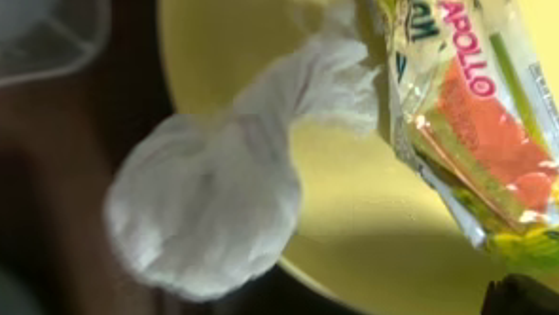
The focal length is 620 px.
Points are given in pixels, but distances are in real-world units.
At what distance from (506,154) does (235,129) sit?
0.291 ft

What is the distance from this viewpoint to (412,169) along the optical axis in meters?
0.193

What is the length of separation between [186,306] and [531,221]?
0.349ft

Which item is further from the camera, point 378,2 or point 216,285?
point 378,2

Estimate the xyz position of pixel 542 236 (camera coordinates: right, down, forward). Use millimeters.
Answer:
(79, 23, 194)

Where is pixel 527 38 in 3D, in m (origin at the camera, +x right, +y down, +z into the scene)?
(0.075, -0.036, 0.188)

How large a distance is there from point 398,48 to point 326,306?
8.1 cm

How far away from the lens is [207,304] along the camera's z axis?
187 mm

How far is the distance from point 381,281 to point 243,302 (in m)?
0.041

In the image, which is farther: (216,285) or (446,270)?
(446,270)

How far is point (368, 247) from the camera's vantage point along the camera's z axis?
0.620ft

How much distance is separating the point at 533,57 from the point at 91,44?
5.29 inches

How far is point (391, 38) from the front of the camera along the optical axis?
0.187 m

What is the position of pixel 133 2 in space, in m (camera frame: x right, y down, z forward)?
(-0.045, -0.047, 0.183)

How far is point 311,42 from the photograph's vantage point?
0.172m

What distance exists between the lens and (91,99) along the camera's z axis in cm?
18.2

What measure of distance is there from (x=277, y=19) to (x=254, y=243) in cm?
7.5

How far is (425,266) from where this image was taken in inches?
7.52

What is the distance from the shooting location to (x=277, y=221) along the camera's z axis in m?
0.148

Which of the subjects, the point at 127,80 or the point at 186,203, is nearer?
the point at 186,203

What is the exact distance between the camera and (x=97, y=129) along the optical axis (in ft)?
0.598
